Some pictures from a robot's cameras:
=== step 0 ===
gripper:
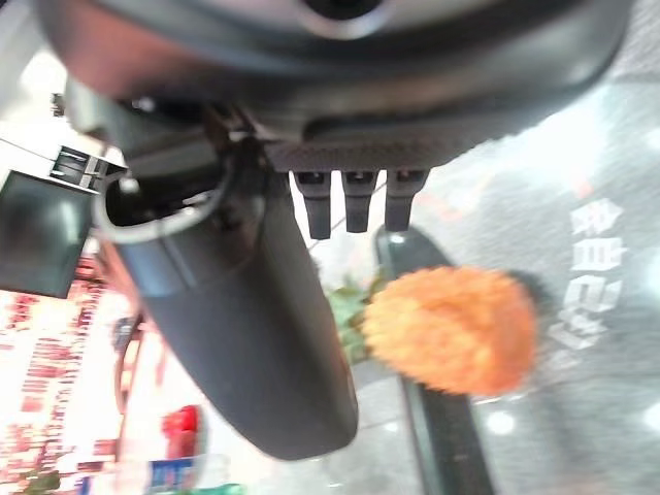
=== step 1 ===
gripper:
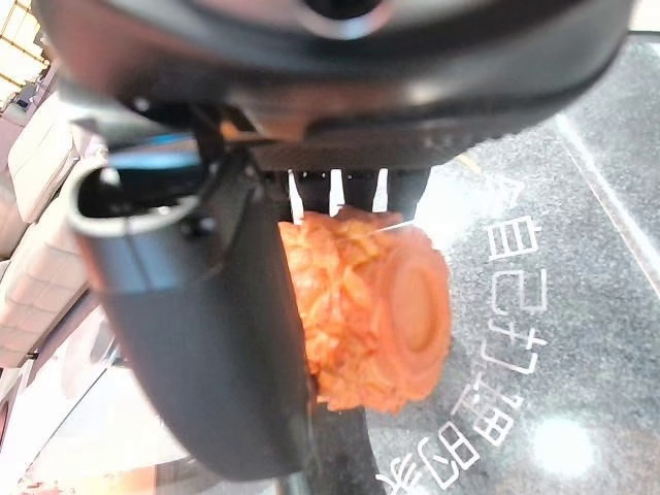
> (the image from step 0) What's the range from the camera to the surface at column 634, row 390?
17.4 centimeters
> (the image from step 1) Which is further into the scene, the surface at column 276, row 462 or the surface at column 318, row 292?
the surface at column 318, row 292
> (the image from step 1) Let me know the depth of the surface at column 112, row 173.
4.7 centimeters
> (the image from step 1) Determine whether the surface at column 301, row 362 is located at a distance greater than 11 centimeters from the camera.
no
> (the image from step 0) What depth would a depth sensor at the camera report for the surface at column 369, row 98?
4.3 centimeters
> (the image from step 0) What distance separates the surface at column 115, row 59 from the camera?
4.0 centimeters
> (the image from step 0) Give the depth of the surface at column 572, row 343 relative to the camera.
20.4 centimeters
